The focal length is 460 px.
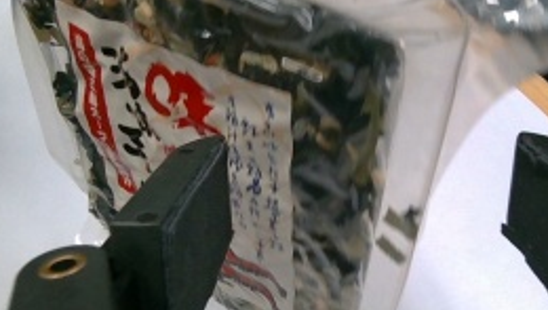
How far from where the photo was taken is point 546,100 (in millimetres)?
461

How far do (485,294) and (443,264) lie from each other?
3.3 cm

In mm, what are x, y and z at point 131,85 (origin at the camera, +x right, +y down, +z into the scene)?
(-48, -24, 163)

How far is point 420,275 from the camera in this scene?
305 mm

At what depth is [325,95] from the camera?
11.4 cm

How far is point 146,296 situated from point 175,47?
8.4 centimetres

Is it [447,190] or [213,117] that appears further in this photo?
[447,190]

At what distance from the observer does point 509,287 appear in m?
0.301

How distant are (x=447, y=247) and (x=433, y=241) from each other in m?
0.011

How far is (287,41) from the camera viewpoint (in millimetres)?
111

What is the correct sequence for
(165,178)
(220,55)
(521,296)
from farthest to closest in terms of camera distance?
(521,296) > (220,55) > (165,178)

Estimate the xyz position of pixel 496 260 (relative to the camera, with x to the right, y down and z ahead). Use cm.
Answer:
(16.0, 7.6, 31.5)

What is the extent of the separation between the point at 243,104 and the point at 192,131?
1.18 inches

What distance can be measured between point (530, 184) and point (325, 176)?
5.6 cm

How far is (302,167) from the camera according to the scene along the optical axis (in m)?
0.132

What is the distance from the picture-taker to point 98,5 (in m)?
0.149

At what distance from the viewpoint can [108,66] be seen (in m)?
0.165

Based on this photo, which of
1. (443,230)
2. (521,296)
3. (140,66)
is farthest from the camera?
(443,230)

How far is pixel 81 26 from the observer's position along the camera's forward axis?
6.35 inches

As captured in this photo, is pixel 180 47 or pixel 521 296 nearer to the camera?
pixel 180 47

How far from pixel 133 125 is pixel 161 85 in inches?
1.23

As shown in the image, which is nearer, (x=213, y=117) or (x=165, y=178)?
(x=165, y=178)

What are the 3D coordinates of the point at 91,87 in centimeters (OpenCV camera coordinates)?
(-6.7, -2.5, 17.9)
